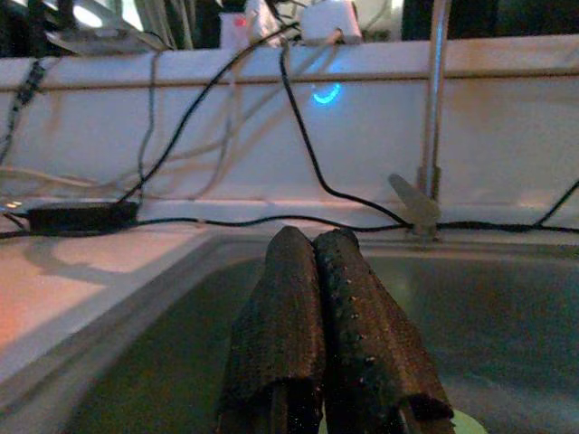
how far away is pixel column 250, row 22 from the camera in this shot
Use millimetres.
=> 466 millimetres.
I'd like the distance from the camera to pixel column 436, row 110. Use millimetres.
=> 409 millimetres.
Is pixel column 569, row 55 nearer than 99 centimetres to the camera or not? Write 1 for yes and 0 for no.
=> 1
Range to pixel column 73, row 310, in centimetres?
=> 27.1 centimetres.
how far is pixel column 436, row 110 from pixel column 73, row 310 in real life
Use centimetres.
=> 40.2 centimetres.
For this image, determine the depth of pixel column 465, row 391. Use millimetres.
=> 411 millimetres.
